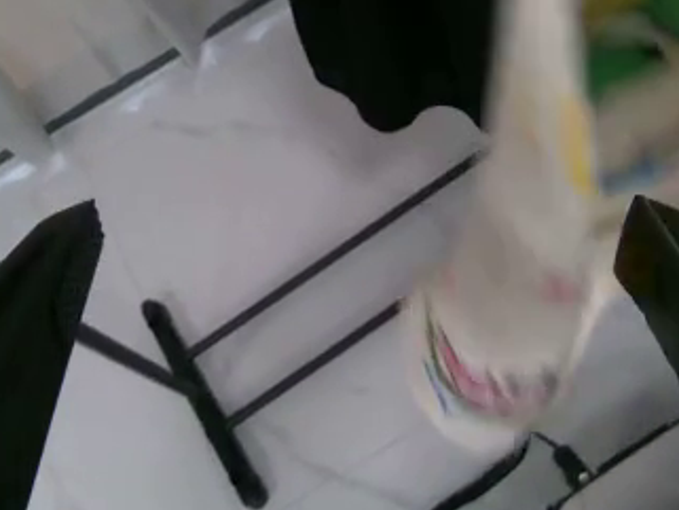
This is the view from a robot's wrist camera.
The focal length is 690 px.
Tell me the distance between the camera and point x=147, y=462. Give it in m. approximately 1.15 m
distance camera point x=166, y=47
Give it in m. approximately 1.43 m
Point x=290, y=223 is how far from the camera? Give it in m. approximately 1.27 m
In three-dimensional space, how far apart are point x=347, y=274 and point x=166, y=47? Give it in m. approximately 0.65 m
What's the depth to point x=347, y=274? Give it in m. approximately 1.21 m
